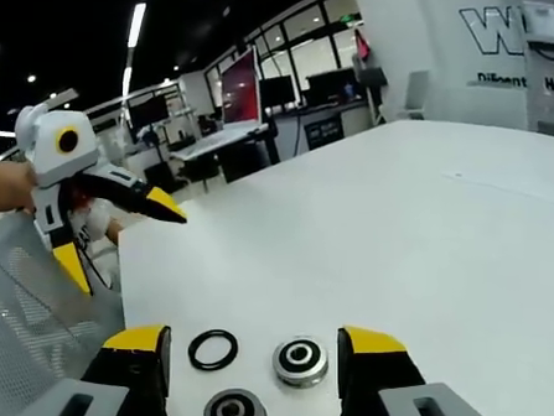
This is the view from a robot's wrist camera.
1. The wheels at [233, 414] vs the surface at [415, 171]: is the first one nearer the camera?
yes
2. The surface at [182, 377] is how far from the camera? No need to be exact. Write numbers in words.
seven inches
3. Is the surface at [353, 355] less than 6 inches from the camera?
yes
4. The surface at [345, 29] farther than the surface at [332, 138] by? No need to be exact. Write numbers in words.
twenty-three inches
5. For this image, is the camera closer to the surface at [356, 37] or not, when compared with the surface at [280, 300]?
no
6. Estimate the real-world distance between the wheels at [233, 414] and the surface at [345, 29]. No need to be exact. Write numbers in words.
one hundred forty-nine inches
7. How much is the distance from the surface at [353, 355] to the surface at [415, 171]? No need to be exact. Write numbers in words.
twenty inches
